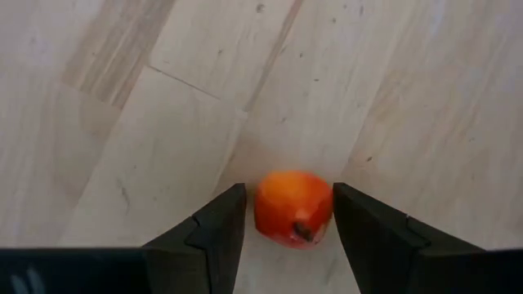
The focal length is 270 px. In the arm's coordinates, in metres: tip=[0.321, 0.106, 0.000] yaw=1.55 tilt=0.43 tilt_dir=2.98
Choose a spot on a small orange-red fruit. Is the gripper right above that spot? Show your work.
Small orange-red fruit: at (292, 207)
Spot straight below the gripper: (288, 194)
Error right in the picture ≈ -0.001 m
Error up in the picture ≈ -0.003 m
Picture right, in the arm's axes = (cos(yaw), sin(yaw)) = (cos(1.55), sin(1.55)) = (0.021, 1.000)
Picture up, in the arm's axes = (-sin(yaw), cos(yaw)) = (-1.000, 0.021)
Move = error right × picture right + error up × picture up = -0.001 × (0.021, 1.000) + (-0.003) × (-1.000, 0.021) = (0.003, -0.001) m
New position = tip + move = (0.321, 0.106) + (0.003, -0.001) = (0.324, 0.105) m
Length of the move = √(0.003² + (-0.001)²) = 0.003 m
Lined up (within 0.02 m)? 0.003 < 0.02, so yes
